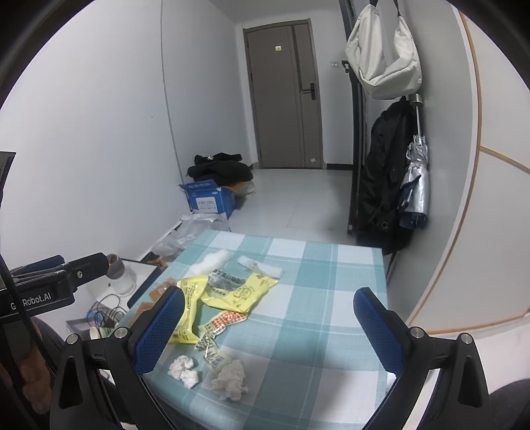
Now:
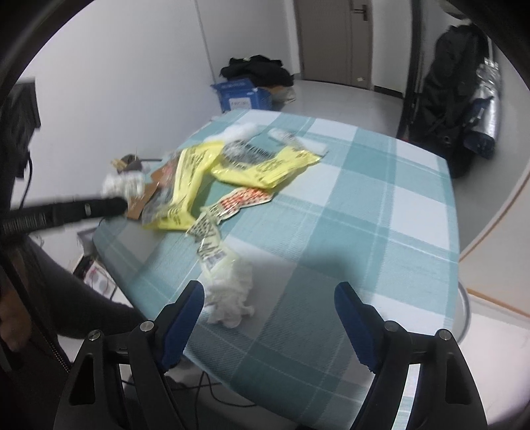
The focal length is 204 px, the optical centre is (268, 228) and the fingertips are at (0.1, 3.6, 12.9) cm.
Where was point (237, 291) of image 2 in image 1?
[236, 380]
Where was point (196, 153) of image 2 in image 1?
[188, 285]
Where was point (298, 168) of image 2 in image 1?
[263, 293]
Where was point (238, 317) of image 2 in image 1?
[239, 394]
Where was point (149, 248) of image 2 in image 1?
[165, 355]
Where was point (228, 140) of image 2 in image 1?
[209, 270]
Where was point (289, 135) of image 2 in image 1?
[253, 263]
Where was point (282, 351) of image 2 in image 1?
[270, 409]
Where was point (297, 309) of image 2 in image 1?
[276, 385]
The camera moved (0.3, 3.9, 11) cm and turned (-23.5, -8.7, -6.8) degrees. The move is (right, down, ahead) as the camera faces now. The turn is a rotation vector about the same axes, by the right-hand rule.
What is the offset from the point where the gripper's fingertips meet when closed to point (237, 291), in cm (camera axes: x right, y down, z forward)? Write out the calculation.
Match in image 1: (236, 380)
Lens distortion: too large to triangulate
Estimated depth: about 14.5 cm
Right of the camera: about -2.3 cm
Down from the camera: about 4.7 cm
From the fingertips = (right, down, depth) - fingertips = (-2.3, 4.7, 14.5) - (0.1, 3.6, 12.9) = (-2.4, 1.1, 1.6) cm
Would the fingertips close on that exact spot? maybe
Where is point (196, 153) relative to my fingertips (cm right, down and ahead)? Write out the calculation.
Match in image 1: (188, 285)
Lens distortion: too large to triangulate
Estimated depth: about 22.8 cm
Right of the camera: about -8.9 cm
Down from the camera: about -9.3 cm
From the fingertips = (right, down, depth) - fingertips = (-8.9, -9.3, 22.8) - (0.1, 3.6, 12.9) = (-9.0, -12.9, 9.9) cm
Would the fingertips close on that exact spot? no
